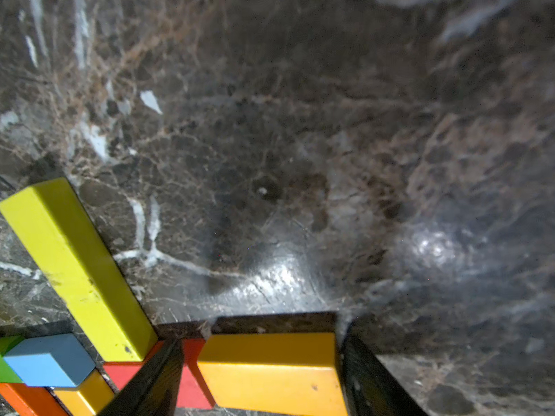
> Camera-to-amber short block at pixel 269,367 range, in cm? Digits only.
9.0
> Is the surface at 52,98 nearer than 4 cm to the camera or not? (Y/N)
N
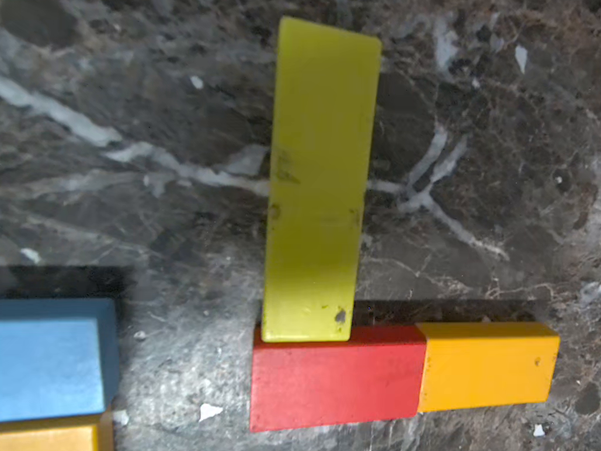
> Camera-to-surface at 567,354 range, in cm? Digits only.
16.1
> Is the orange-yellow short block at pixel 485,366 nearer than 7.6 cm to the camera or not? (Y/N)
N
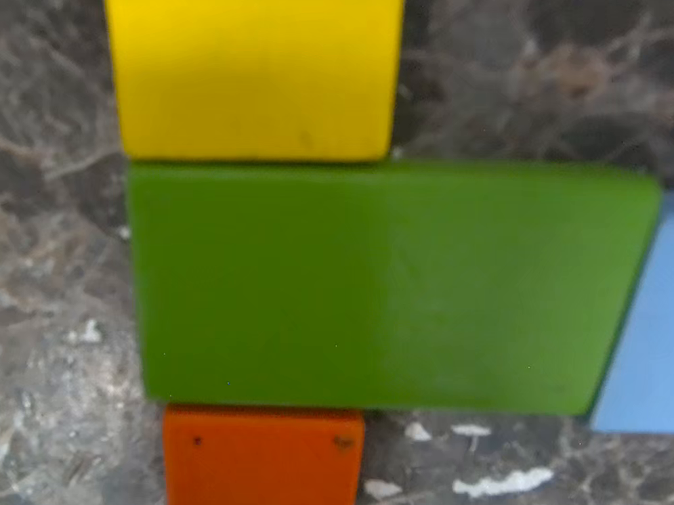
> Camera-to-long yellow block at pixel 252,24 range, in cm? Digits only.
4.7
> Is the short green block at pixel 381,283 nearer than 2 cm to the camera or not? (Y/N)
N
